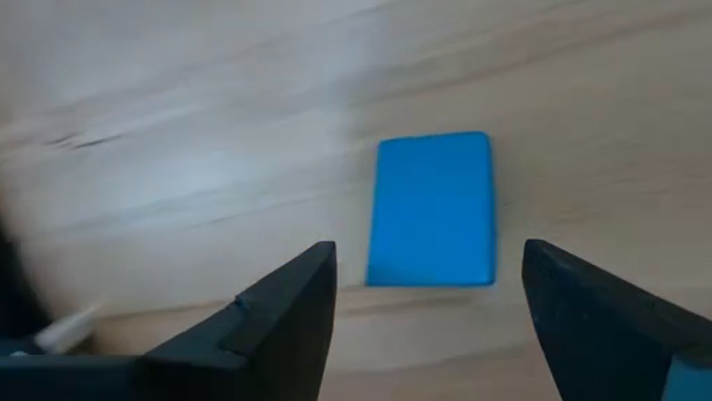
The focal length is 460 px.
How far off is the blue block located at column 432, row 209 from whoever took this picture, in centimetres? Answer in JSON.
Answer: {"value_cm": 11.0}
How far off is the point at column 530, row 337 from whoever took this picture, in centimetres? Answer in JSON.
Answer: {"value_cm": 13.2}
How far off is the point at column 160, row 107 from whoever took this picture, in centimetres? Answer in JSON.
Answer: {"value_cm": 14.6}
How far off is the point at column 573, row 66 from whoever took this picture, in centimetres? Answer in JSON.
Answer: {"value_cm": 10.4}
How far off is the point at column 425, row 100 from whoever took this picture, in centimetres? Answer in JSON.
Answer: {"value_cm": 11.8}
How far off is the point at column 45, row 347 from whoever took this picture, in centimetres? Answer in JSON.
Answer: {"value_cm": 18.0}
